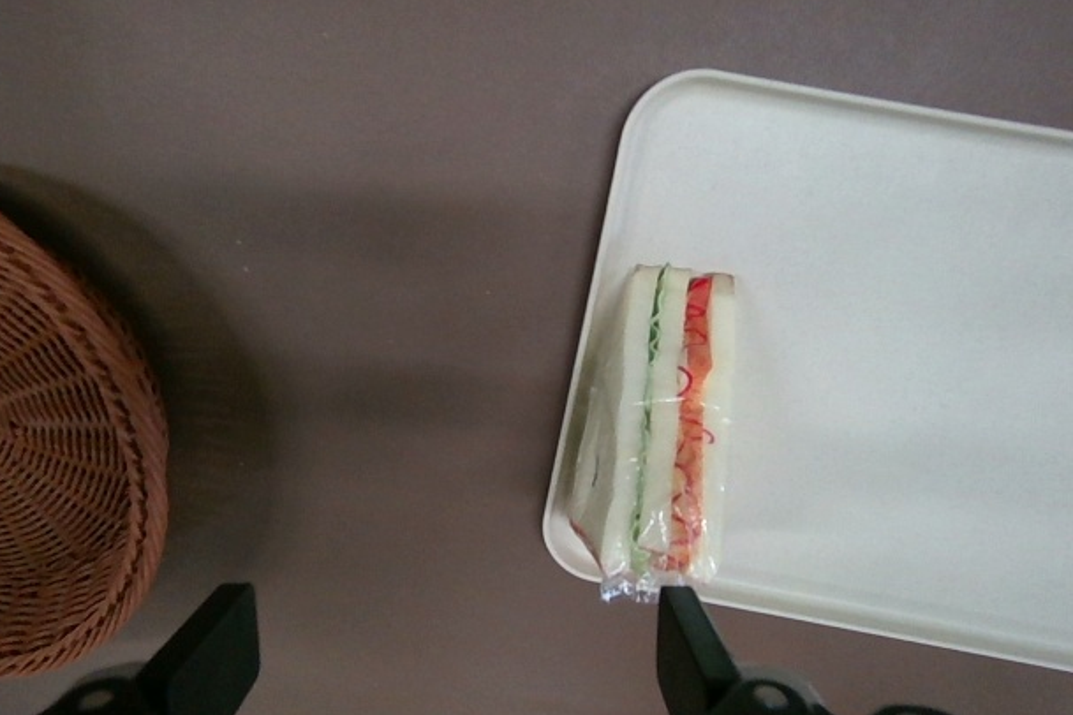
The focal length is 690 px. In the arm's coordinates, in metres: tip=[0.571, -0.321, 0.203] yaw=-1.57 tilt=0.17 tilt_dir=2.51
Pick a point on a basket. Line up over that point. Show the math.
Basket: at (57, 435)
Spot straight below the gripper: (527, 360)
Gap right in the picture ~ -0.259 m
Gap up in the picture ~ -0.044 m
Picture right, in the arm's axes = (cos(yaw), sin(yaw)) = (cos(-1.57), sin(-1.57)) = (0.001, -1.000)
Picture up, in the arm's axes = (-sin(yaw), cos(yaw)) = (1.000, 0.001)
Move = gap right * picture right + gap up * picture up = -0.259 * (0.001, -1.000) + (-0.044) * (1.000, 0.001) = (-0.044, 0.259) m
Target = tip + move = (0.571, -0.321) + (-0.044, 0.259) = (0.527, -0.062) m
Length of the move = sqrt((-0.044)**2 + 0.259**2) = 0.263 m
Lined up before moving (within 0.02 m)? 0.263 >= 0.02, so no
